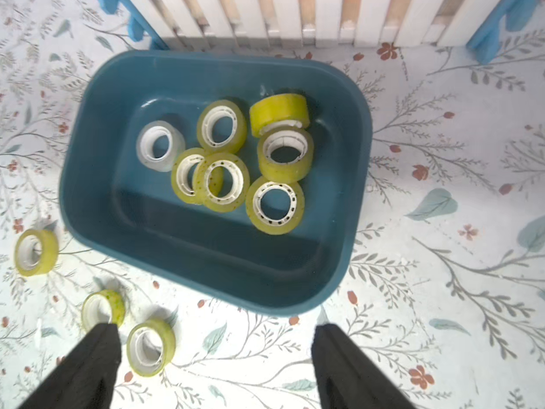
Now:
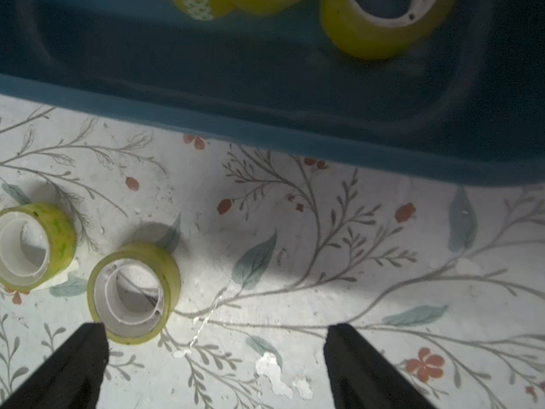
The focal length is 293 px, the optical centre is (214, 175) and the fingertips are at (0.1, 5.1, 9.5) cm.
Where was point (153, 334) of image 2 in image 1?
[157, 373]
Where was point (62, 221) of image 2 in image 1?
[119, 301]
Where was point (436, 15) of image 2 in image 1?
[293, 222]
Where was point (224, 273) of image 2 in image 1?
[198, 343]
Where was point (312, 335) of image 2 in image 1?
[243, 389]
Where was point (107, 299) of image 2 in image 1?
[136, 349]
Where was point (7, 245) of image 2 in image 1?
[91, 312]
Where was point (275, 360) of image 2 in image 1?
[223, 402]
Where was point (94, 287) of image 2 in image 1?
[130, 341]
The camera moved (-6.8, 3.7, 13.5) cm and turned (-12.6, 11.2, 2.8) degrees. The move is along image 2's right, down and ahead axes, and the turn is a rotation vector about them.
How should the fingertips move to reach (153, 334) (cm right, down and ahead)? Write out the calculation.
Match in image 1: (157, 373)
Lens distortion: small, but non-square pixels can throw off triangulation
Depth by eye ≈ 13.7 cm
Right of the camera ≈ -2.8 cm
Down from the camera ≈ 6.9 cm
From the fingertips = (right, down, depth) - fingertips = (-2.8, 6.9, 13.7) - (0.1, 5.1, 9.5) = (-2.9, 1.8, 4.2) cm
Between the fingers? no
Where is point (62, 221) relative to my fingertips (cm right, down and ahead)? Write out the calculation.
Match in image 1: (119, 301)
Lens distortion: small, but non-square pixels can throw off triangulation
Depth by eye ≈ 15.5 cm
Right of the camera ≈ -8.1 cm
Down from the camera ≈ 2.2 cm
From the fingertips = (right, down, depth) - fingertips = (-8.1, 2.2, 15.5) - (0.1, 5.1, 9.5) = (-8.2, -2.9, 6.0) cm
Between the fingers? no
